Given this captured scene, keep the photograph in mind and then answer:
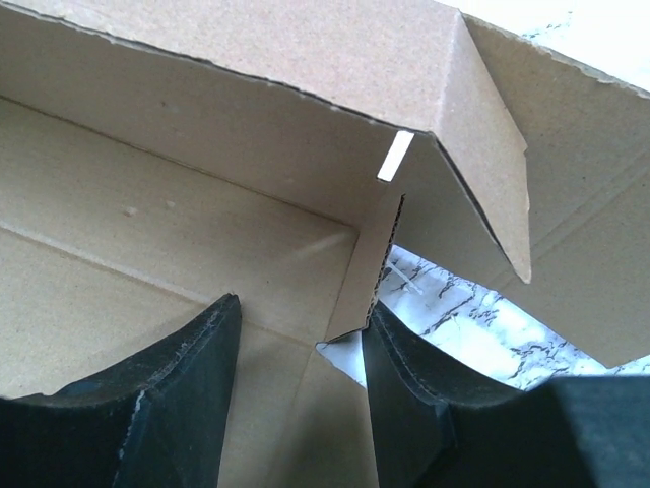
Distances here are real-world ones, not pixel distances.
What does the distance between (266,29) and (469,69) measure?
0.04 meters

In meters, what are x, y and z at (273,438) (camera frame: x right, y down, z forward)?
(-0.016, 0.061, 0.137)

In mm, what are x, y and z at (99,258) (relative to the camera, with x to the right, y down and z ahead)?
(-78, 5, 151)

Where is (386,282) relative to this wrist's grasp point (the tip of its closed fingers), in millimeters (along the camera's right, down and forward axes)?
(33, -6, 21)

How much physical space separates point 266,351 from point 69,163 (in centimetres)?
10.2

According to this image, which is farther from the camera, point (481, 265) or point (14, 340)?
point (481, 265)

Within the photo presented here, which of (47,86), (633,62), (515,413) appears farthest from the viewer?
(633,62)

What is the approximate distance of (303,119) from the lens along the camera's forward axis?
0.13 m

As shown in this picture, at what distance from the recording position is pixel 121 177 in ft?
0.54

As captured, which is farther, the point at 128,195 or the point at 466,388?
the point at 128,195

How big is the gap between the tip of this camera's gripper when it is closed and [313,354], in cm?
1.8

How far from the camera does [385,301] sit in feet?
0.55

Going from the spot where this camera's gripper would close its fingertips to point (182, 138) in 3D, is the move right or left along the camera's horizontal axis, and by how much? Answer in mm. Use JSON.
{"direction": "left", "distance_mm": 41}

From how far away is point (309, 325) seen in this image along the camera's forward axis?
154mm

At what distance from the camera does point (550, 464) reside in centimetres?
3.6

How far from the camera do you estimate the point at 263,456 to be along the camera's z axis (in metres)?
0.14

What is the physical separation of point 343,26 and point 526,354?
139 millimetres

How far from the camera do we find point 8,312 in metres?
0.14

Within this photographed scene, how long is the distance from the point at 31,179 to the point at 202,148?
0.212 ft

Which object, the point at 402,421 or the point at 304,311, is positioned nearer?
the point at 402,421

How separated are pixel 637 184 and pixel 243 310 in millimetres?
120

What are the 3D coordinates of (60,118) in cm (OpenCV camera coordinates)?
(-10.4, -4.9, 17.1)

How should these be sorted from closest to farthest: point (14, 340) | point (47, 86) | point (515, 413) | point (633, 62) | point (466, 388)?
point (515, 413)
point (466, 388)
point (14, 340)
point (47, 86)
point (633, 62)

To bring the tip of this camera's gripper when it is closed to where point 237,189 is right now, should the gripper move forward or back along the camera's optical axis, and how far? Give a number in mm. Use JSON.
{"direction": "forward", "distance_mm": 22}

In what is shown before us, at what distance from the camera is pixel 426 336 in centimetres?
16.3

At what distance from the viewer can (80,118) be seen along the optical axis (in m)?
0.17

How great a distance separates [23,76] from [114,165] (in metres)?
0.04
